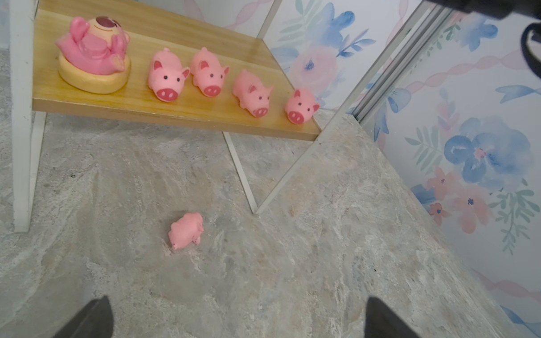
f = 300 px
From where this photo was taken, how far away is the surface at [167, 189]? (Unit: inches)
15.5
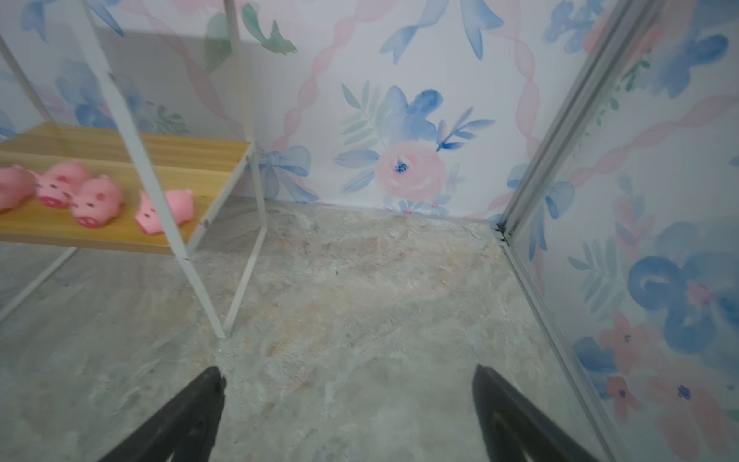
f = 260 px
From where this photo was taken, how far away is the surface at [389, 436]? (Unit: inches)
11.3
